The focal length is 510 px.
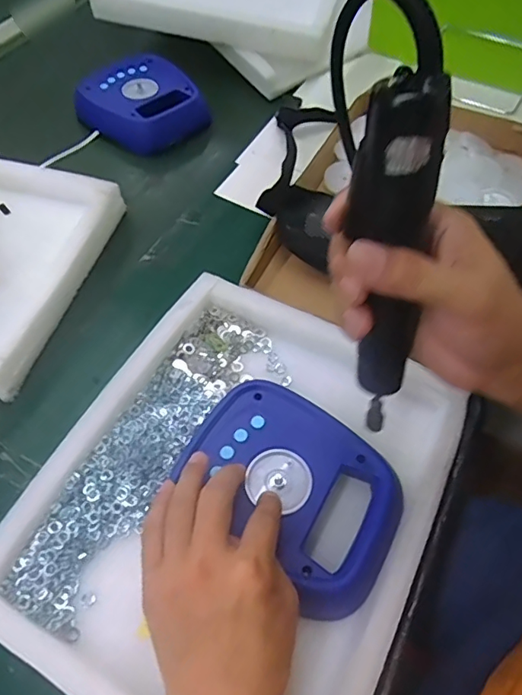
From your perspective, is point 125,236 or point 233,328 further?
point 125,236

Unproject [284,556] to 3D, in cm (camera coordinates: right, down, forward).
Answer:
(1.7, 15.1, 37.0)

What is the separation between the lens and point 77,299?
0.575 metres

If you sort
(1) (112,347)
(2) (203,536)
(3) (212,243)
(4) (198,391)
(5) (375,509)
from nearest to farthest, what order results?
(2) (203,536), (5) (375,509), (4) (198,391), (1) (112,347), (3) (212,243)

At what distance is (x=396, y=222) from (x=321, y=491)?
0.223m

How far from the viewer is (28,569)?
0.385 m

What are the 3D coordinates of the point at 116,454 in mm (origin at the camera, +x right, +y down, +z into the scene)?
(-123, 91, 438)

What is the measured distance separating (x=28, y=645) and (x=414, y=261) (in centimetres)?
36.0

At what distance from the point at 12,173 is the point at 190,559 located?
540 mm

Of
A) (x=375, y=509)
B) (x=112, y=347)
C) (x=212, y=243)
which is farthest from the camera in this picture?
(x=212, y=243)

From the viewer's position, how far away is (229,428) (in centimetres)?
42.7

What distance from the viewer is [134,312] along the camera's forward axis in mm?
544

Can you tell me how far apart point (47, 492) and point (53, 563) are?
5.5 centimetres

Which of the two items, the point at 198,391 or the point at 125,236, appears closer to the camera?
the point at 198,391

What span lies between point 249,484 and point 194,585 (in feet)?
0.368

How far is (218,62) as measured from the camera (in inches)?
32.42

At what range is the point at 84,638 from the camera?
37.3 centimetres

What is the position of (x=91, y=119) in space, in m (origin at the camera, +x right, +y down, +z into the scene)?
(-0.240, -0.325, 0.727)

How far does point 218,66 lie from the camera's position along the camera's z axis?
82.6 centimetres

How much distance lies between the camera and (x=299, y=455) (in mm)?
415

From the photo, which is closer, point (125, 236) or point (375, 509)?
point (375, 509)

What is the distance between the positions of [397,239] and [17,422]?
1.295 feet

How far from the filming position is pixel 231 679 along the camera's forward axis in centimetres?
28.8
